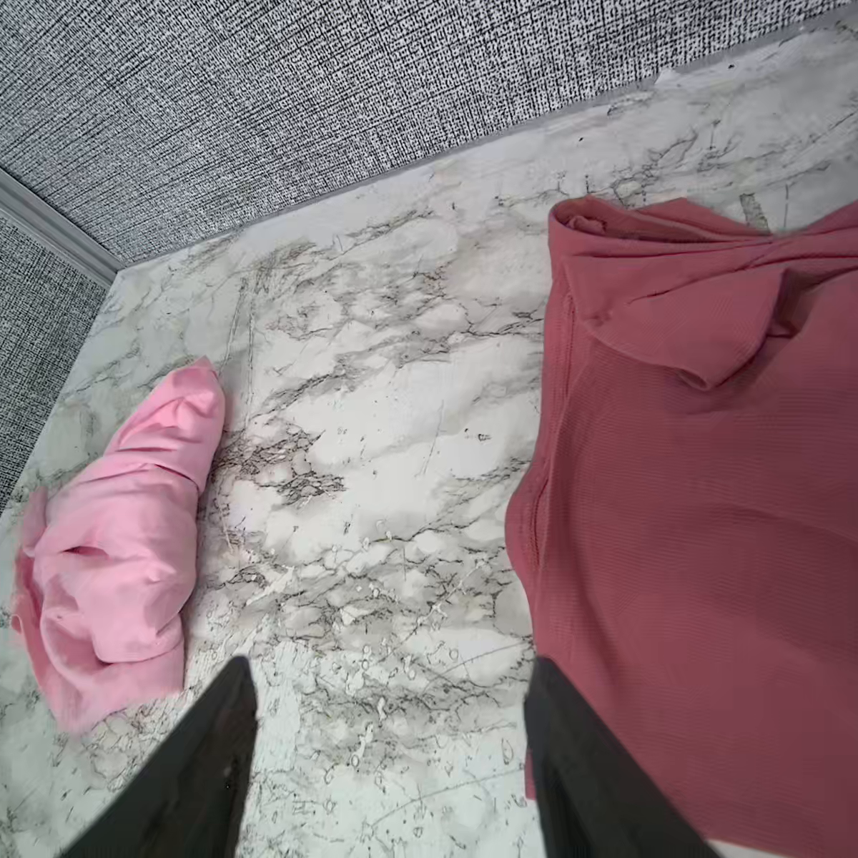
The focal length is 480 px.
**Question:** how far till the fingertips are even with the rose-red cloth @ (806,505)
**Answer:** 7.1 cm

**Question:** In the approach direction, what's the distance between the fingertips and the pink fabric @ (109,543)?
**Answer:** 23.3 cm

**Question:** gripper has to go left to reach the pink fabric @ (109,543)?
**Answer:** yes

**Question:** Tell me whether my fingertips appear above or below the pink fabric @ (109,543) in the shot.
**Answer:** below

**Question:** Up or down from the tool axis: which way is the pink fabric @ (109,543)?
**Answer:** down

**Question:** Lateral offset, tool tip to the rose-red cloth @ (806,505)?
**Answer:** right: 14.4 cm

